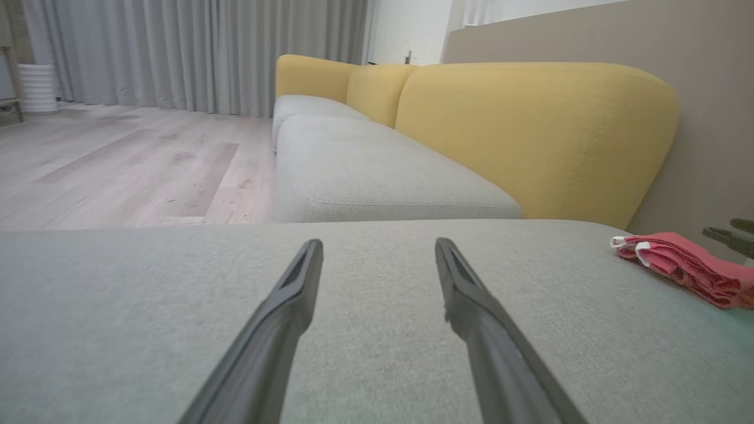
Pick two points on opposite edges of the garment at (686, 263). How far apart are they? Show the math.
Physical size ~ 5.3 cm
Edges: (678, 284), (695, 243)
Size in pixels = sqrt((695 - 678)**2 + (284 - 243)**2) = 44 px
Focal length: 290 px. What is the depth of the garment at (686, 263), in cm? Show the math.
Distance = focal length * physical size / size in pixels = 290 * 5.3 / 44 = 34.9 cm
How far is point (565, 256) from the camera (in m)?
0.358
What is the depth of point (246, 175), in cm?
151.8
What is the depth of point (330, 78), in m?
2.474
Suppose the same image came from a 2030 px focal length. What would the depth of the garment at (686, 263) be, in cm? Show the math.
Distance = focal length * physical size / size in pixels = 2030 * 5.3 / 44 = 244.5 cm
